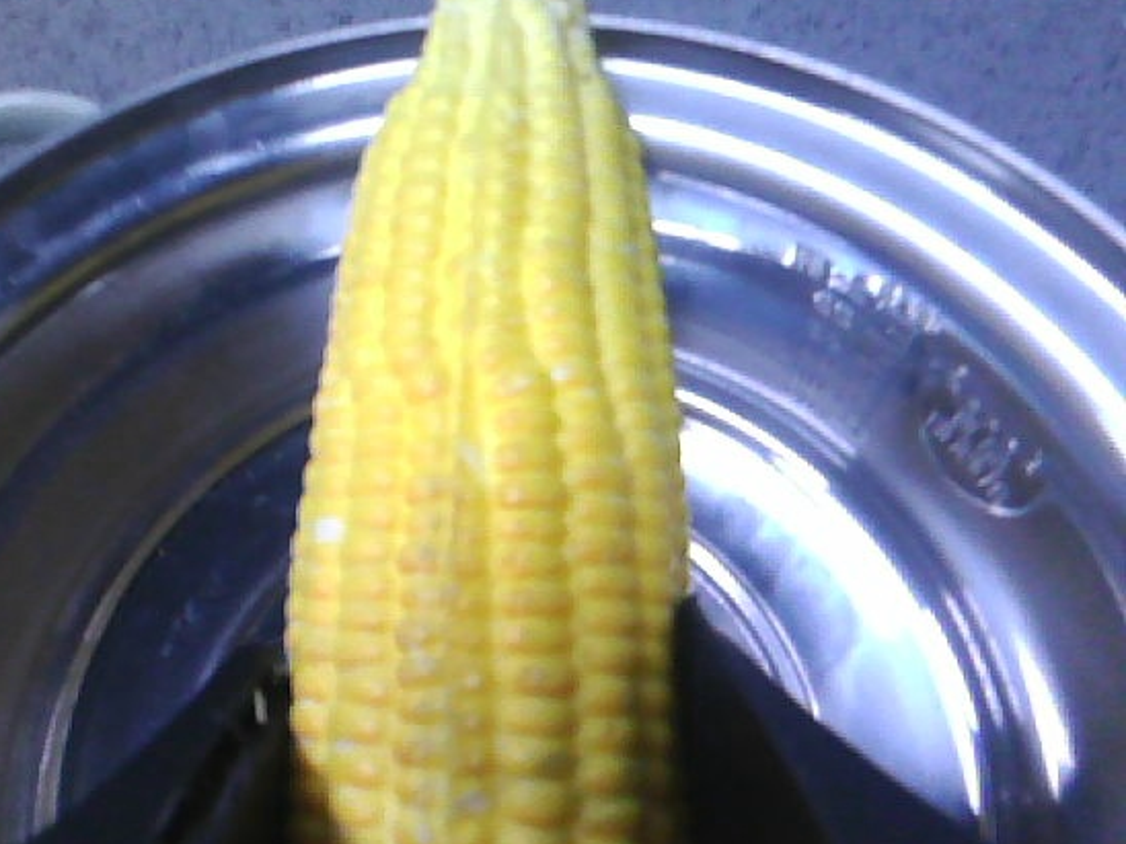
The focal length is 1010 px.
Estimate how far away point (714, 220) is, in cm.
17.3
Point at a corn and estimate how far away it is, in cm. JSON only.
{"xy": [490, 569], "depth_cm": 9.0}
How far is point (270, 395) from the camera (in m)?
0.204
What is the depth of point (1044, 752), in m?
0.157
